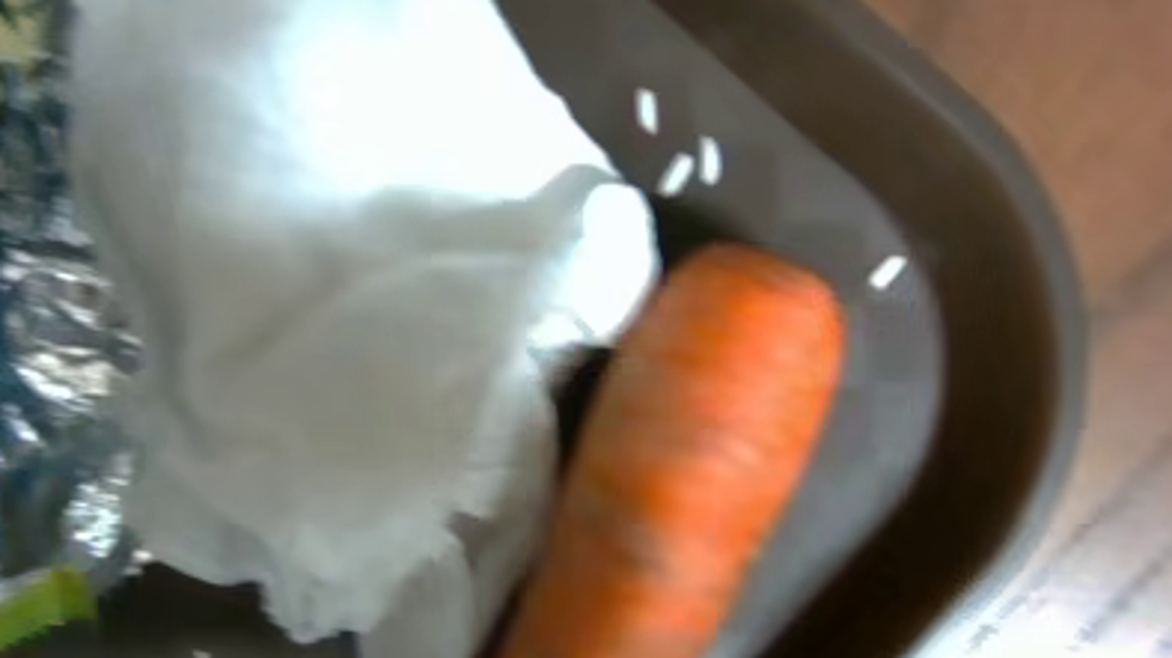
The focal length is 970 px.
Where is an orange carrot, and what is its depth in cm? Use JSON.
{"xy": [721, 376], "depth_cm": 12.2}
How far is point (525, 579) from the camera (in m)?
0.138
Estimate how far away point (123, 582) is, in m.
0.155
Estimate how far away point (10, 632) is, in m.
0.148
